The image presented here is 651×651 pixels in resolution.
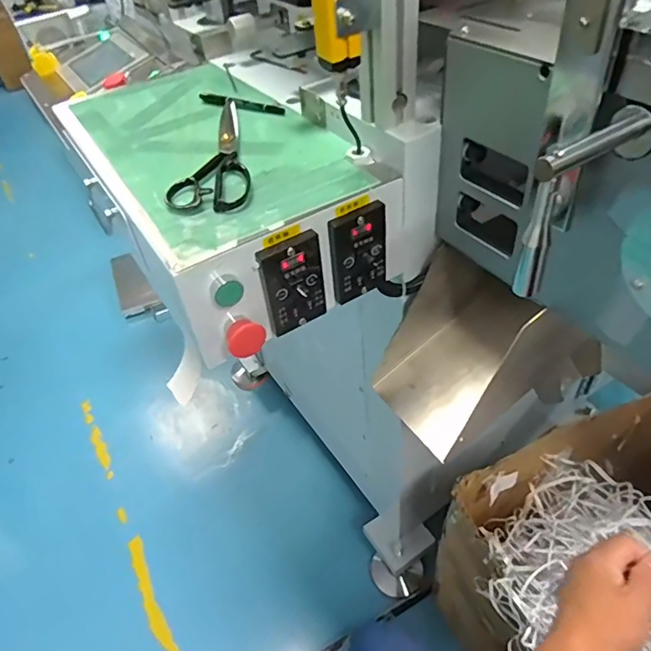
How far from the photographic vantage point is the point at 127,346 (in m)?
1.777

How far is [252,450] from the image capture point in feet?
4.856

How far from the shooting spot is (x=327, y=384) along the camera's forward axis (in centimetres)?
103.7

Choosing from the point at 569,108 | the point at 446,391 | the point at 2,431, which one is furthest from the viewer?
the point at 2,431

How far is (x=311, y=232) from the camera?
0.495 m

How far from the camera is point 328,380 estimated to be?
1.027 m

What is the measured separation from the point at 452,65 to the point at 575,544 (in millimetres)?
683

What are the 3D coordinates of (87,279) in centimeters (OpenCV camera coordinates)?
(-93.1, -17.9, 203.4)

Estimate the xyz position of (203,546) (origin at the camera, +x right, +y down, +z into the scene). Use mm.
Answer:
(-312, 565, 1327)

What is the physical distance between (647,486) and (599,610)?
0.793 metres

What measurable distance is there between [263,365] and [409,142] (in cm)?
110.7

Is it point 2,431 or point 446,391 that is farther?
point 2,431

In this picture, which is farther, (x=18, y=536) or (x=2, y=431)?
(x=2, y=431)

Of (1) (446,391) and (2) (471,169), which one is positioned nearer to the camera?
(2) (471,169)

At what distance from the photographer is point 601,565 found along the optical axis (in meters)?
0.445

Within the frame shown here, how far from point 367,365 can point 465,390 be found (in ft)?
0.766

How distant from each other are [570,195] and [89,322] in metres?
1.810

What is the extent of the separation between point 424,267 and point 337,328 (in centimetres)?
27.0

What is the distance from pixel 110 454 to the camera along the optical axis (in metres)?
1.517

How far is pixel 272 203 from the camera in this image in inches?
20.02

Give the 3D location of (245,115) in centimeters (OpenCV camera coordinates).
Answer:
(-10.0, -26.3, 64.9)

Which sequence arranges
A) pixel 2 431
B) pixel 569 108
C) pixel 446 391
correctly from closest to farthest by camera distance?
1. pixel 569 108
2. pixel 446 391
3. pixel 2 431

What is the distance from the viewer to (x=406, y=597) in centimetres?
117.5
